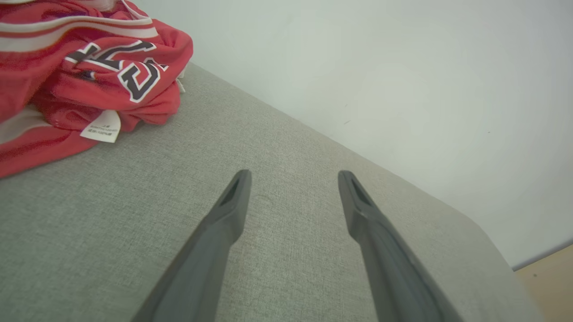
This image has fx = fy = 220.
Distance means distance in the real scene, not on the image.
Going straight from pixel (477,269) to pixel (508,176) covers 22.6in.
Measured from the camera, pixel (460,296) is 11.3in away.
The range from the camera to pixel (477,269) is 14.6in.
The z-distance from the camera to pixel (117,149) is 7.3in.
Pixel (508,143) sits 25.5in from the camera.
